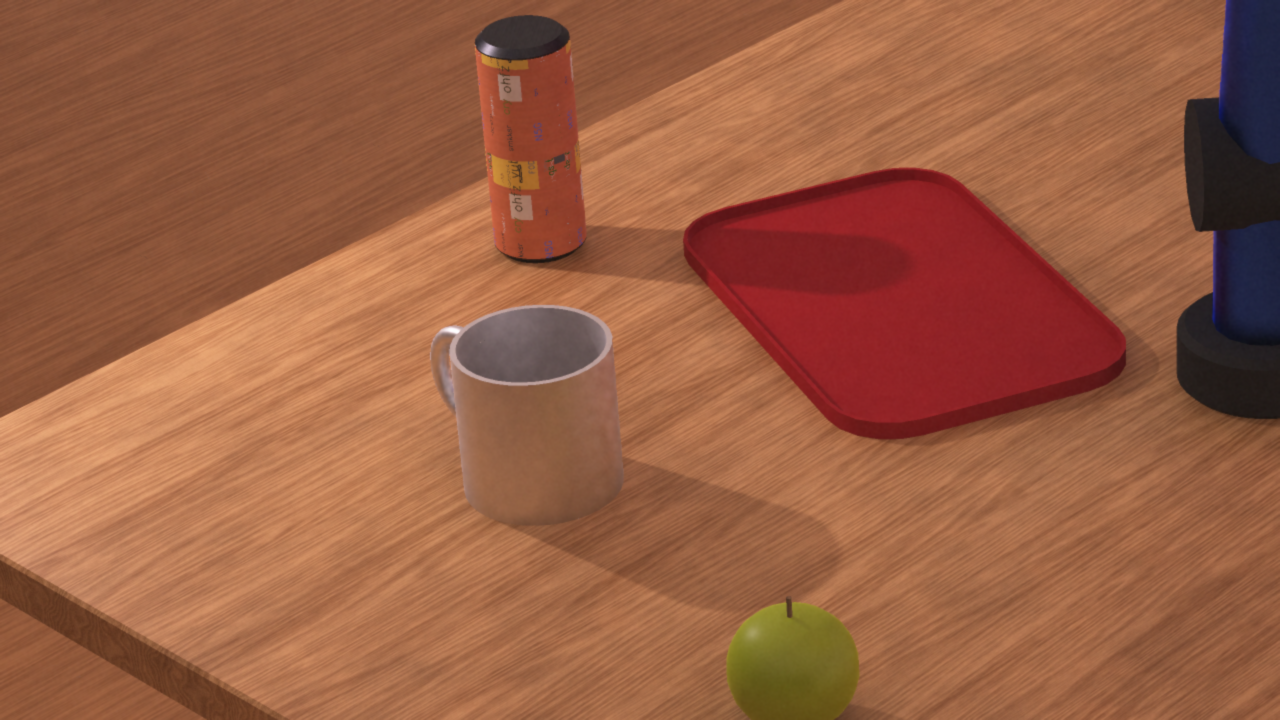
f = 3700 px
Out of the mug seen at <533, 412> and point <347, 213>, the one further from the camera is point <347, 213>.
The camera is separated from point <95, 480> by 1.93 metres.
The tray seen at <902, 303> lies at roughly 2.03 metres from the camera.
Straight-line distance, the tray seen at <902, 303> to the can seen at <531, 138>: 0.23 metres.
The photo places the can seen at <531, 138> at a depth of 2.06 metres.
